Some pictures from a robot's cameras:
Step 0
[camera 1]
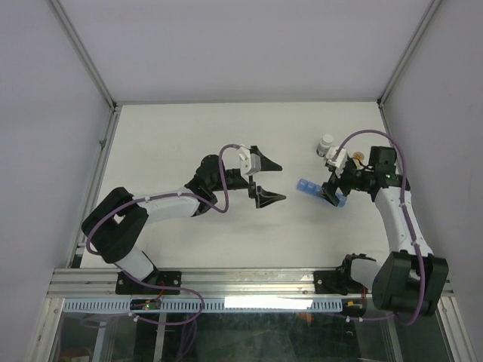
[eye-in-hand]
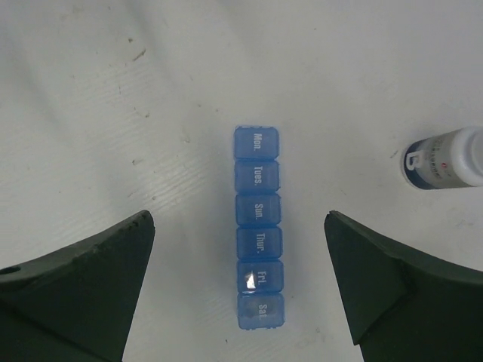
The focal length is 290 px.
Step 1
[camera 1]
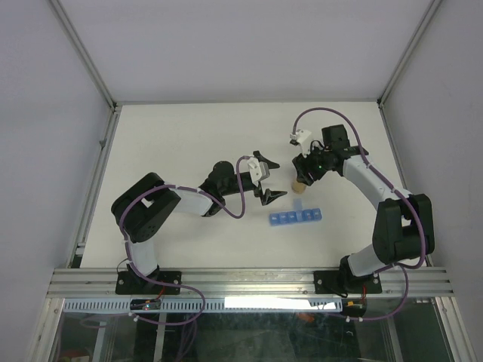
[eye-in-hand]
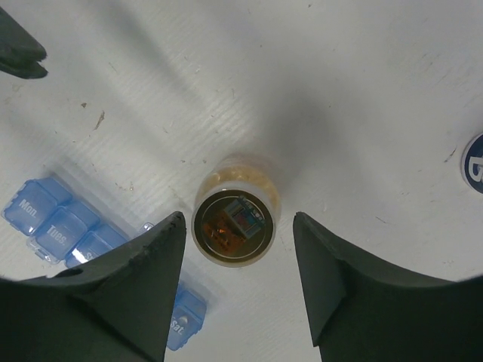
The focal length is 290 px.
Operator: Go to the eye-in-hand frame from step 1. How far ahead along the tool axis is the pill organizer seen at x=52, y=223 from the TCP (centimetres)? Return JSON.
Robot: {"result_cm": 3.2}
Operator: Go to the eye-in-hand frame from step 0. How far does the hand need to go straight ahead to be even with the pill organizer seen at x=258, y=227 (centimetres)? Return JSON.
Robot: {"result_cm": 4.9}
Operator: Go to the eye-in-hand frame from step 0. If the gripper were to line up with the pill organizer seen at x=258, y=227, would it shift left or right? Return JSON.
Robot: {"result": "right"}
